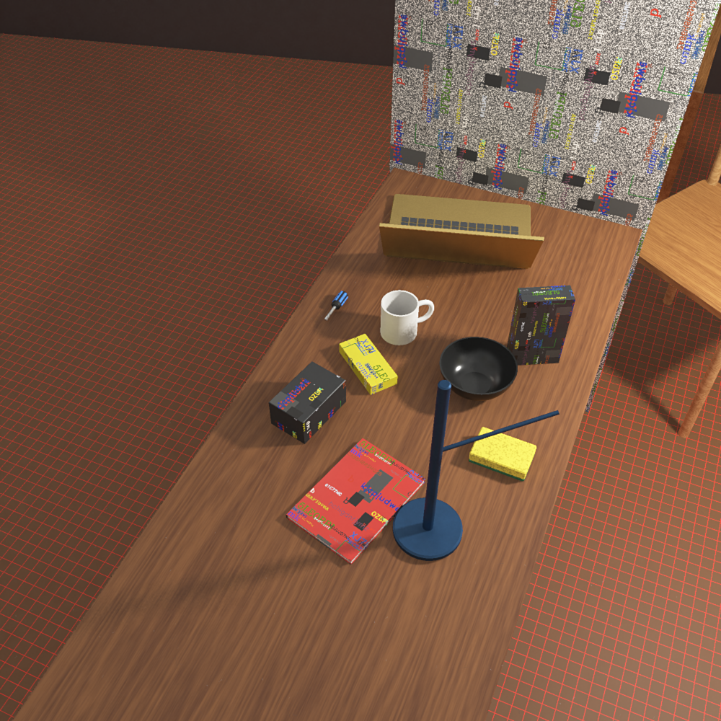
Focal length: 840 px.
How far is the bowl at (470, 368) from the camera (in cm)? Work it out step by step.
Real span ~ 14.1 cm
Opposite edges: (440, 368), (517, 368)
Span in the image = 517 - 440 = 77 px
Distance from the camera = focal length * real span / span in the image = 840 * 14.1 / 77 = 153.8 cm
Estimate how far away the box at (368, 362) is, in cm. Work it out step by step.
Real span ~ 6.3 cm
Opposite edges: (355, 373), (380, 354)
Span in the image = sqrt((380 - 355)**2 + (373 - 354)**2) = 31 px
Distance from the camera = focal length * real span / span in the image = 840 * 6.3 / 31 = 170.7 cm
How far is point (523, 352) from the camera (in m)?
1.598
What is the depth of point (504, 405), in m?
1.558
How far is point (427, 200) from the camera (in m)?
1.957
